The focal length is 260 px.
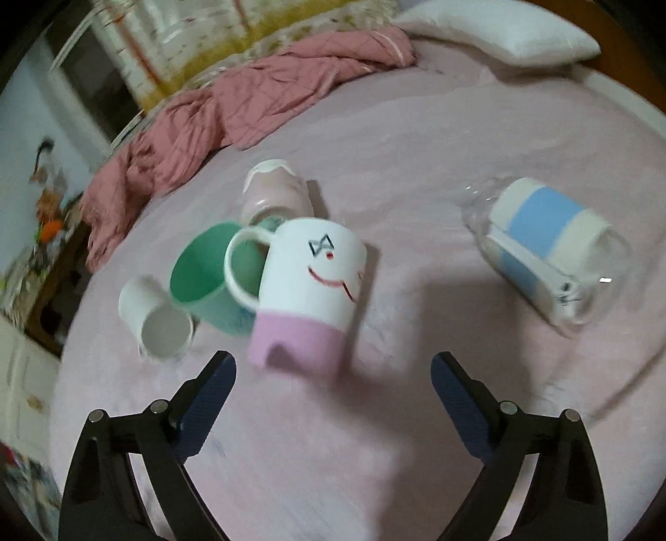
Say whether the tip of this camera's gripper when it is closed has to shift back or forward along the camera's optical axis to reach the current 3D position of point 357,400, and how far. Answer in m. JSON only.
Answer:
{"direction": "forward", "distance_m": 0.031}

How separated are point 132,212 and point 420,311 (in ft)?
3.584

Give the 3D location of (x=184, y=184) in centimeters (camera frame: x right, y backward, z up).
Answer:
(-49.8, -71.1, 32.5)

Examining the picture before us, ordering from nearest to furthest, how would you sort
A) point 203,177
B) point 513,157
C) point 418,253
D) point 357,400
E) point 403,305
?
point 357,400
point 403,305
point 418,253
point 513,157
point 203,177

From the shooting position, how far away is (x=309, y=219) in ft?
0.576

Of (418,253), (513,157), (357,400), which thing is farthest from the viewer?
(513,157)

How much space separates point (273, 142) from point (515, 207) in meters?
0.586

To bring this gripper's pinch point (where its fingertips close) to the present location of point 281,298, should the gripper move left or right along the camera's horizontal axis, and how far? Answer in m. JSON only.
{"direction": "left", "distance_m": 0.032}

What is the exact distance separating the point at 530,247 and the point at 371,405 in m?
0.141

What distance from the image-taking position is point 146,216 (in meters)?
0.716

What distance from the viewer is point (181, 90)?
721 millimetres

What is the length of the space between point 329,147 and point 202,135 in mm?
555

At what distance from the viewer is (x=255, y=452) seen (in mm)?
159

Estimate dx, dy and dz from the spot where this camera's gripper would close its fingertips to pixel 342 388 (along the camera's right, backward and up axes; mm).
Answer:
(6, -40, -40)

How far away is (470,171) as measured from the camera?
247mm

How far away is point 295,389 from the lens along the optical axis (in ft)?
0.598

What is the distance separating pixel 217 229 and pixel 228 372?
6.51 inches

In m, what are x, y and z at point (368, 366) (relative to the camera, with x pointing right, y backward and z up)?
(0.025, -0.173, -0.061)

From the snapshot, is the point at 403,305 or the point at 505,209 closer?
the point at 505,209

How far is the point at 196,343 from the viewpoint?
0.845 ft

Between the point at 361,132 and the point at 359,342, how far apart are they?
37.7cm

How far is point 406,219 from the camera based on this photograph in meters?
0.243

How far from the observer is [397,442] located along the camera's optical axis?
13.2 cm

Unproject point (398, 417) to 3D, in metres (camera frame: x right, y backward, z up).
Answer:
(0.042, -0.143, -0.087)

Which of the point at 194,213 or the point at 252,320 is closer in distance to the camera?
the point at 252,320

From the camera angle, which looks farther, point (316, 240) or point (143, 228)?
point (143, 228)

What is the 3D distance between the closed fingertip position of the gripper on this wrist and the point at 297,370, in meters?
0.030
